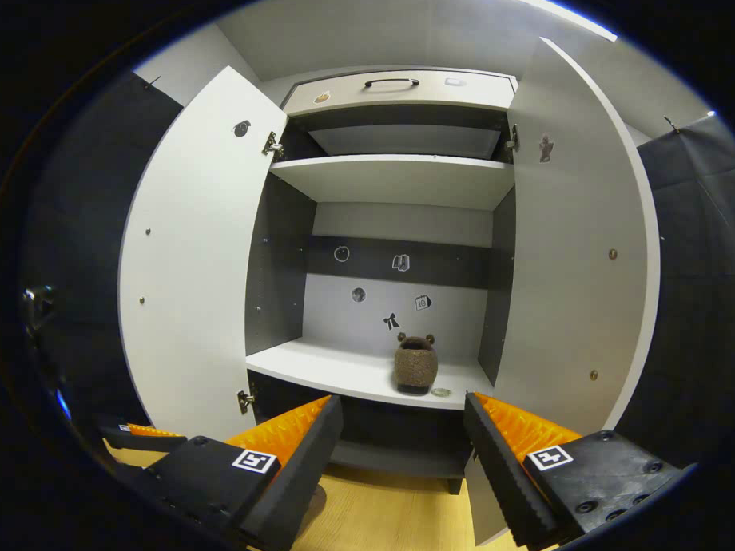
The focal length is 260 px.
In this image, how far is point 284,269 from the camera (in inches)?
23.37

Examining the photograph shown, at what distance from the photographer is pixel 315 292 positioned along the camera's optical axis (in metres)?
0.709

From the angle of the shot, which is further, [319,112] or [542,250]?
[319,112]

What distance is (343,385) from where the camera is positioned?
0.397 m

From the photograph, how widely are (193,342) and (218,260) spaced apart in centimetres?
15.3

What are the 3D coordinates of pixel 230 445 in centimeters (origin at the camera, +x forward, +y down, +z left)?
(7.0, 7.7, 6.0)

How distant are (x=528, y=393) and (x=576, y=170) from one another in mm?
260

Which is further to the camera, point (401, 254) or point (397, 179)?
point (401, 254)

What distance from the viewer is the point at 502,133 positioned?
0.431 m

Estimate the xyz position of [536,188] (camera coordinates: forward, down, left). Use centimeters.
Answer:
(25.1, -12.8, -20.6)

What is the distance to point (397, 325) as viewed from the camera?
2.113 ft

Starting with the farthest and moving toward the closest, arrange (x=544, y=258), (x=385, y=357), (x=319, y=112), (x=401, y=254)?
1. (x=401, y=254)
2. (x=385, y=357)
3. (x=319, y=112)
4. (x=544, y=258)

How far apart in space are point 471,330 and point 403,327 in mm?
177

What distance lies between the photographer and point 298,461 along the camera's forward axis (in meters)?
0.072

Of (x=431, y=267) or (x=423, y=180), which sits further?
(x=431, y=267)

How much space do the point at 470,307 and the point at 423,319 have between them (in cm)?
12.3

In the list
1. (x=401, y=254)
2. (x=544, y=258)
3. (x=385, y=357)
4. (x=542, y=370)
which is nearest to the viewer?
(x=542, y=370)

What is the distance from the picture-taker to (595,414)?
0.087 metres

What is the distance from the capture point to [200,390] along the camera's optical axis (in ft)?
1.020

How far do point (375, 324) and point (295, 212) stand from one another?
0.389 m

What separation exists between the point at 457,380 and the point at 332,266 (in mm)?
456

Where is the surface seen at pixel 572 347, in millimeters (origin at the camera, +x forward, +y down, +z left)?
(146, 65, -160)

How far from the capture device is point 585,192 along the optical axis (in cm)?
14.1
